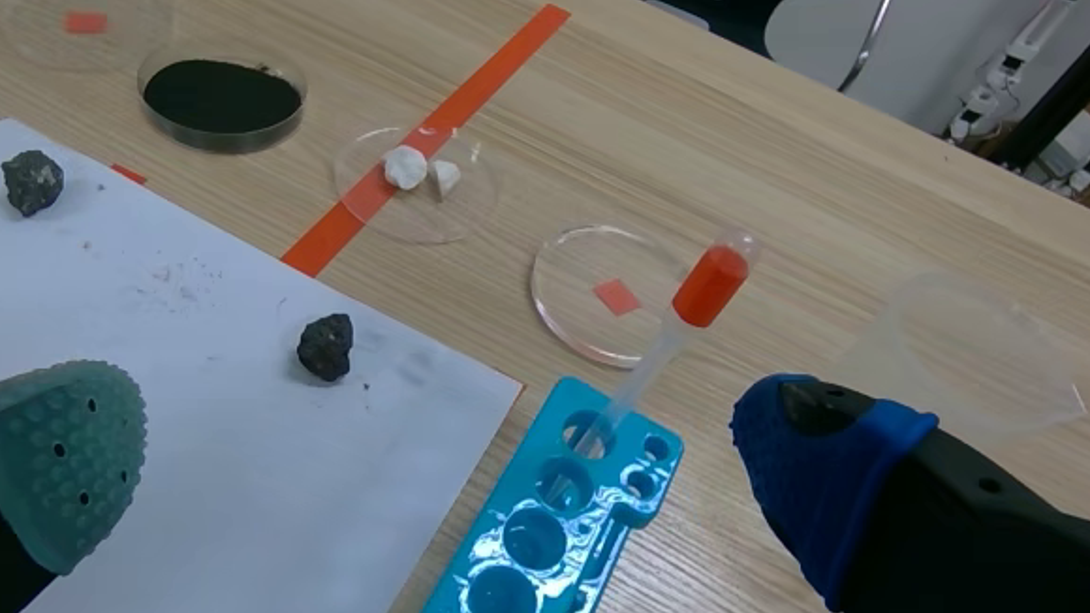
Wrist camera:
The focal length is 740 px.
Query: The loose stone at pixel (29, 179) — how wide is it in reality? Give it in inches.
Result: 1.0 inches
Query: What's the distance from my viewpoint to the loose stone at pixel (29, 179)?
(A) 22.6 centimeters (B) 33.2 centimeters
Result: (B) 33.2 centimeters
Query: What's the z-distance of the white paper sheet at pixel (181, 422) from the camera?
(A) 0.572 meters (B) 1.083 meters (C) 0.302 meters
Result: (C) 0.302 meters
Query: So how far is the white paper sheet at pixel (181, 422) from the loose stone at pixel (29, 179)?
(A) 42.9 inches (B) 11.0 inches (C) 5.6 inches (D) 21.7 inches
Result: (C) 5.6 inches
